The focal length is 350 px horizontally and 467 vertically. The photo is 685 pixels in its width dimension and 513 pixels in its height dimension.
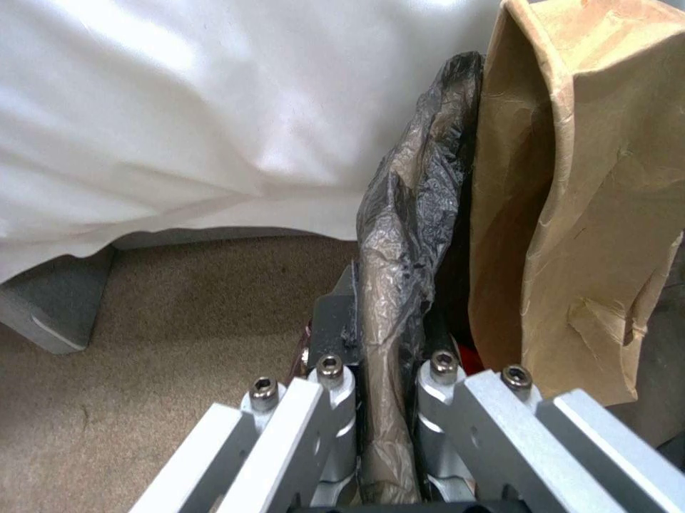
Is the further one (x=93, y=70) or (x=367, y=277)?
(x=93, y=70)

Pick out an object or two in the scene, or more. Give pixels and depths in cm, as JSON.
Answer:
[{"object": "dark liner", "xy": [400, 284], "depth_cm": 10.8}]

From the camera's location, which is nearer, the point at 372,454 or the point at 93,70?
the point at 372,454

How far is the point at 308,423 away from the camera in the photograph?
80mm

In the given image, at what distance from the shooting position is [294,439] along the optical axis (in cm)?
7.5

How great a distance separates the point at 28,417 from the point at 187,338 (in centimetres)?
23.3

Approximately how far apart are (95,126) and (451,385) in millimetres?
228

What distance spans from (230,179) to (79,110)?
0.293 ft

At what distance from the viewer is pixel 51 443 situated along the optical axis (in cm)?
47.1

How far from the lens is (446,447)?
96mm

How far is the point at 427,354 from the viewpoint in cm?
10.8

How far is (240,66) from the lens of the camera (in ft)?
0.59

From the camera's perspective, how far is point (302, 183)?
226mm

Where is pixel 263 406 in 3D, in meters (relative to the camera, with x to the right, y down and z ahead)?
(-0.020, 0.029, 0.091)

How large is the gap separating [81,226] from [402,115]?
0.27 meters

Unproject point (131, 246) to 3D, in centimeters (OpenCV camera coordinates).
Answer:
(-36.3, -1.6, 59.7)

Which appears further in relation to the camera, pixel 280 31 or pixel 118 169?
pixel 118 169

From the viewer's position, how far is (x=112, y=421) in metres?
0.48
